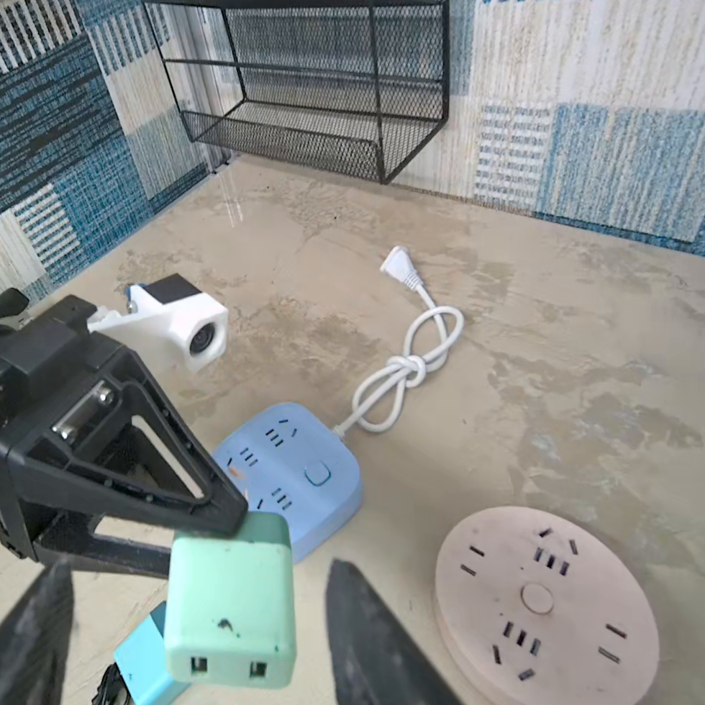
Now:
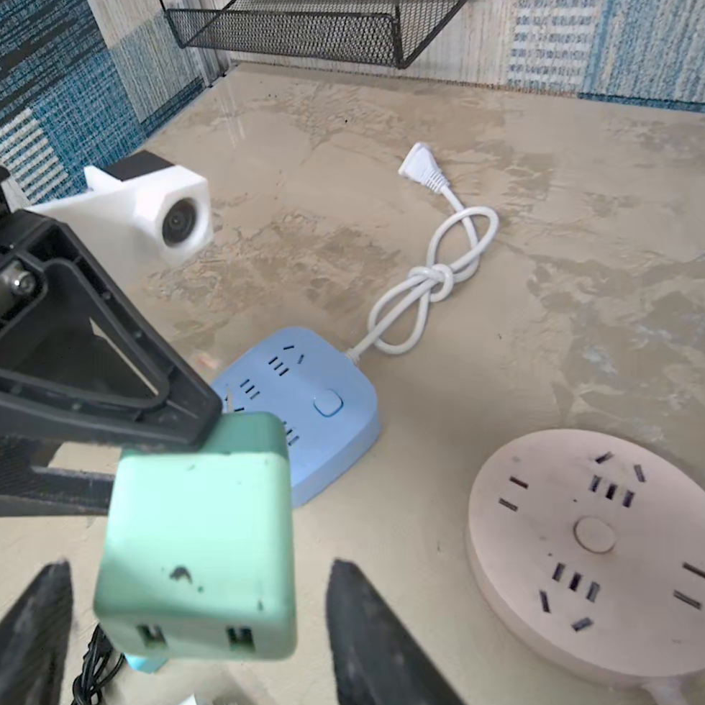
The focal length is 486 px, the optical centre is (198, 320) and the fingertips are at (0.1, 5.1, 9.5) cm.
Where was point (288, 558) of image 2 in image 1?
[292, 614]
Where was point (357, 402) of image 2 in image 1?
[343, 474]
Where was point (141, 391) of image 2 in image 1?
[189, 488]
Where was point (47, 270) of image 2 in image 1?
[124, 389]
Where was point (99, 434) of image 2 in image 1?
[164, 520]
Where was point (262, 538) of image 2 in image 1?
[277, 602]
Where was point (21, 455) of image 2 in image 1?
[81, 522]
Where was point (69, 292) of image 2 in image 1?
[135, 404]
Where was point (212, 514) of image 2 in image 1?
[243, 584]
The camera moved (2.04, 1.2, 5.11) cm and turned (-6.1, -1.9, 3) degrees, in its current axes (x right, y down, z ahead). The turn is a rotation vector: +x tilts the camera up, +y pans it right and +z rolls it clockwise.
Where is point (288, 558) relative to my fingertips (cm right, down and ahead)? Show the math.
Same point in image 1: (292, 614)
Lens distortion: small, but non-square pixels can throw off triangulation
Depth by eye ~ 9.6 cm
Right of the camera ~ 1.8 cm
Down from the camera ~ 4.4 cm
Offset = (right, down, depth) - fingertips = (1.8, 4.4, 9.6) - (0.1, 5.1, 9.5) = (1.7, -0.7, 0.1) cm
Between the fingers? yes
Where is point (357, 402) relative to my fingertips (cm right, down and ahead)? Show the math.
Same point in image 1: (343, 474)
Lens distortion: small, but non-square pixels can throw off triangulation
Depth by eye ~ 29.8 cm
Right of the camera ~ 9.8 cm
Down from the camera ~ 4.7 cm
Offset = (right, down, depth) - fingertips = (9.8, 4.7, 29.8) - (0.1, 5.1, 9.5) = (9.7, -0.4, 20.3) cm
Between the fingers? no
